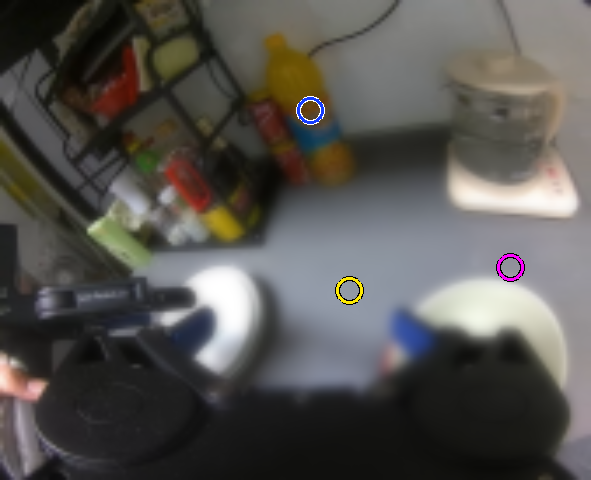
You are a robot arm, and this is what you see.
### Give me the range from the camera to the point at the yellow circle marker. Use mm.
363mm.

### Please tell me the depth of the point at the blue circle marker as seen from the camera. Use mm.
370mm.

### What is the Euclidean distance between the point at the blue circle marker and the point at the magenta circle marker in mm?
352mm.

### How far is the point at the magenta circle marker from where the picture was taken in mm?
281mm.

